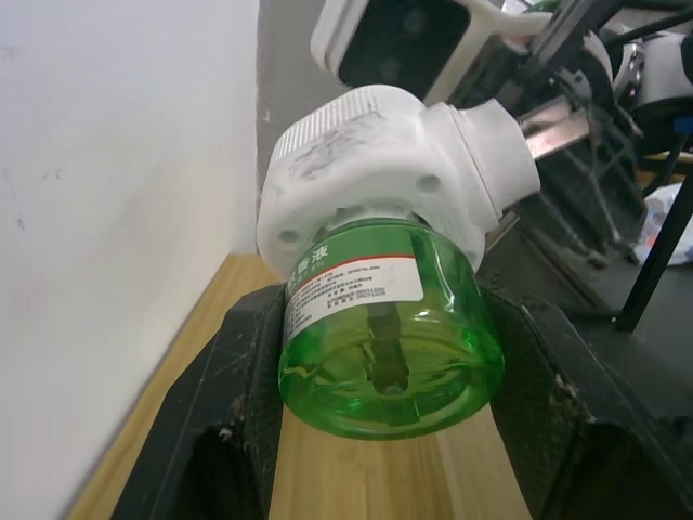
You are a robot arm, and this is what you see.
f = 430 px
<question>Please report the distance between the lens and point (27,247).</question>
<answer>About 21 centimetres.</answer>
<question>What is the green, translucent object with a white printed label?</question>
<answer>A liquid bottle</answer>
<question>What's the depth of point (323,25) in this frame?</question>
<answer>About 14 centimetres.</answer>
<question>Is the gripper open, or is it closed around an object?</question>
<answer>Closed around an object</answer>
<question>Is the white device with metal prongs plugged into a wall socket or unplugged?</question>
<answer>Unplugged</answer>
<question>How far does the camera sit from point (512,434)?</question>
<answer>About 7 centimetres.</answer>
